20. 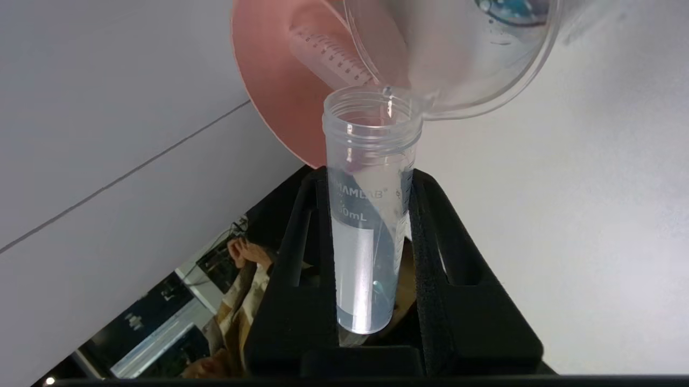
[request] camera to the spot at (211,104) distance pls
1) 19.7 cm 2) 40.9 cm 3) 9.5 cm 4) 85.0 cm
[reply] 2)
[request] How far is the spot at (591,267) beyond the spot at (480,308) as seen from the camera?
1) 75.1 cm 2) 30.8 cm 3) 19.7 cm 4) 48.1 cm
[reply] 3)
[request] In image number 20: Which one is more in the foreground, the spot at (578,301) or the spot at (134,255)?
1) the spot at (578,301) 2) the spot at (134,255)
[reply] 1)
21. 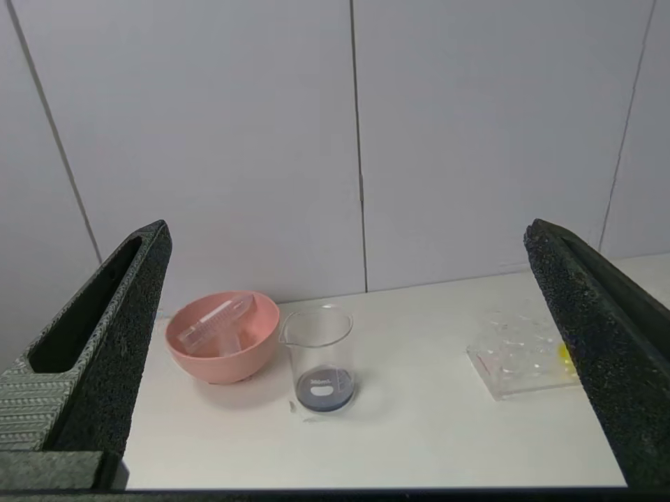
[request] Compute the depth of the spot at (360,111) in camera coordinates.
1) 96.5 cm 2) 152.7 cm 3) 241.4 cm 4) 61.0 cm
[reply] 4)
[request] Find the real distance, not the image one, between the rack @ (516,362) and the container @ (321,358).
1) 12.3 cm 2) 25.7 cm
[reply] 2)
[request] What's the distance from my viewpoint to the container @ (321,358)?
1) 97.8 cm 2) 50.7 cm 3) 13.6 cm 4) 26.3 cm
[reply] 2)
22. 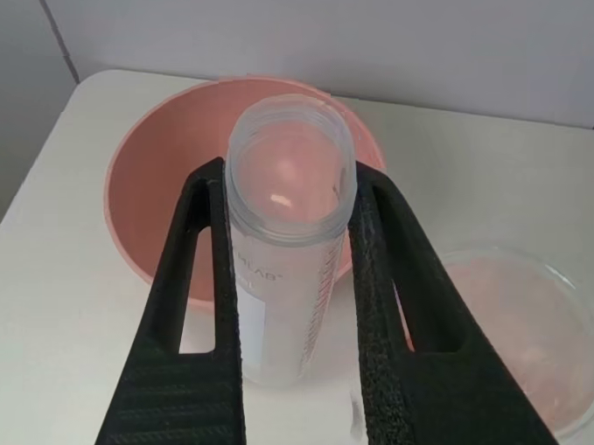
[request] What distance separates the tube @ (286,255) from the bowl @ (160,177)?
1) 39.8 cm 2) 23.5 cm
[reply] 2)
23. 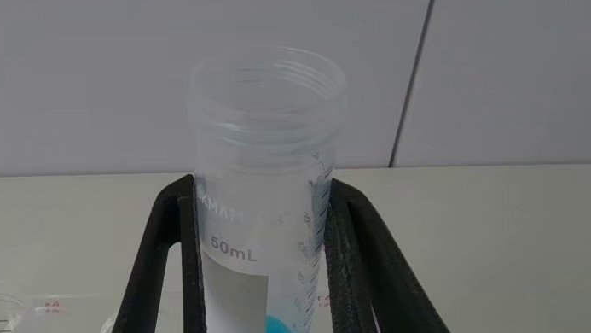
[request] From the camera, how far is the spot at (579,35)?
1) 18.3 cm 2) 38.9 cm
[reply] 2)
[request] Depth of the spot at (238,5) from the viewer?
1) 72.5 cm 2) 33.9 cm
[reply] 2)
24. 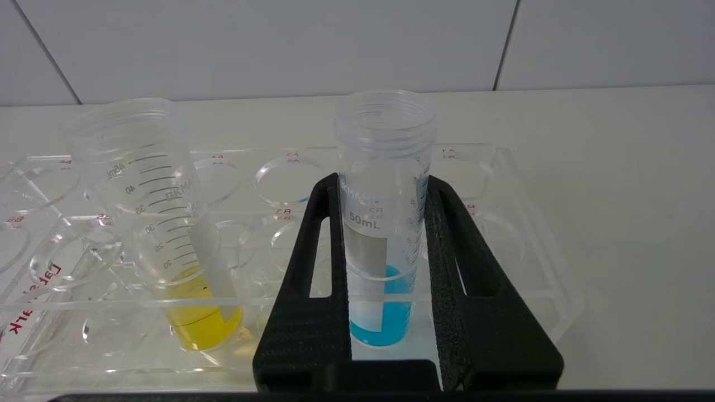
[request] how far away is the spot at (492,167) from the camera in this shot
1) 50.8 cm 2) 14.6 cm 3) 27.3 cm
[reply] 3)
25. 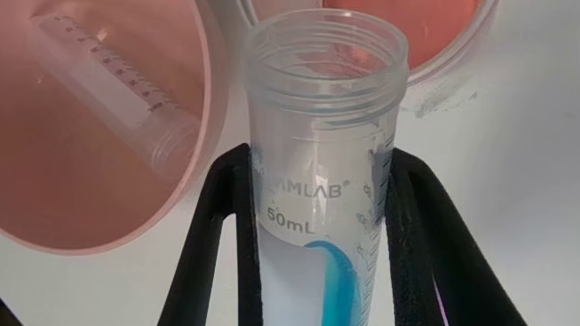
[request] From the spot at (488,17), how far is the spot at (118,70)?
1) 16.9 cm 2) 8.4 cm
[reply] 1)
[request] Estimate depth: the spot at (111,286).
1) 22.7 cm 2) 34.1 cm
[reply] 2)
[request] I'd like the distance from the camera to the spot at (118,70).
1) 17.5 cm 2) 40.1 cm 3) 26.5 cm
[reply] 3)
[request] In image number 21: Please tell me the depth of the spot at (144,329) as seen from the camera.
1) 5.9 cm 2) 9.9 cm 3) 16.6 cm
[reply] 2)
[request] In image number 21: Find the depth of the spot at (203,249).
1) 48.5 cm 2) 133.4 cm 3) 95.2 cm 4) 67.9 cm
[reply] 4)
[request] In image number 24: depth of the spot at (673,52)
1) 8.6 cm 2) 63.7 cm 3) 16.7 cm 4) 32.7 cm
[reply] 4)
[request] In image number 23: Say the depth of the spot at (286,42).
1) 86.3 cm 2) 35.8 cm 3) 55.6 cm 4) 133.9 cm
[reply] 2)
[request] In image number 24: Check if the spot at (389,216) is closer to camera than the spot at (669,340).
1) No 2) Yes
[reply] 2)
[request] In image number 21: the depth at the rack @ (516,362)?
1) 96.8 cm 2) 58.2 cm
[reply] 2)
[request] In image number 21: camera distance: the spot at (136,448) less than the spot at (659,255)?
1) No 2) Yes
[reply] 2)
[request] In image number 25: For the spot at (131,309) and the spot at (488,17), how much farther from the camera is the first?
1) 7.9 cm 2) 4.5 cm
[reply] 1)
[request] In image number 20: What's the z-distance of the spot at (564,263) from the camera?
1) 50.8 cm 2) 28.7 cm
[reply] 2)
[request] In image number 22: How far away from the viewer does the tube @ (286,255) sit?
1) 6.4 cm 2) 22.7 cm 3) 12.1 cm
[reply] 3)
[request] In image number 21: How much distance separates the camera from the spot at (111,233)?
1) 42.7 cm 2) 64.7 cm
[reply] 2)
